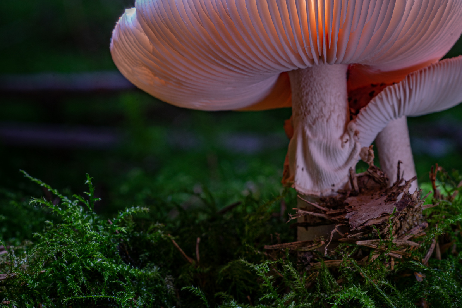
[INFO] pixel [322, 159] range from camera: 144 millimetres
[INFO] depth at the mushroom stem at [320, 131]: 144 millimetres
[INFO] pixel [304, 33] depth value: 122 millimetres
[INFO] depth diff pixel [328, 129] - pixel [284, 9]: 29 millimetres
